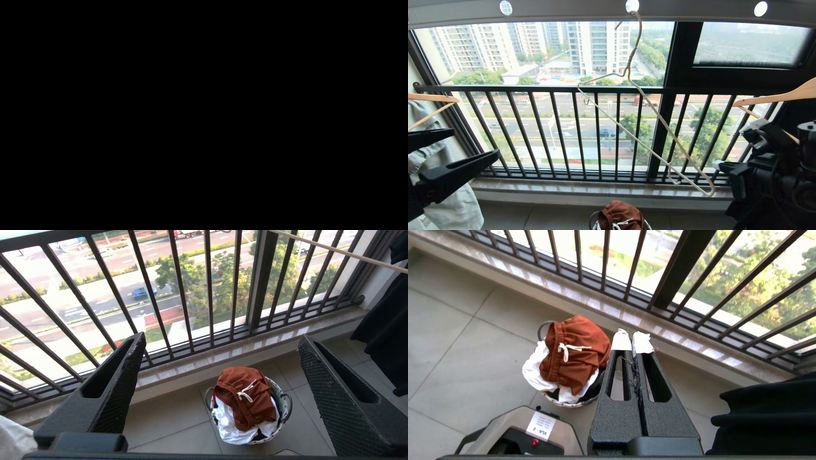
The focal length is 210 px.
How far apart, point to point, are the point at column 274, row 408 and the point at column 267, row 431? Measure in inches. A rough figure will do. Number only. 4
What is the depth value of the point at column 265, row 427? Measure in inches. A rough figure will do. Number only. 32
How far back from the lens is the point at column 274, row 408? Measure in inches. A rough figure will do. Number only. 32
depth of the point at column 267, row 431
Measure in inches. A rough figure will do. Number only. 32
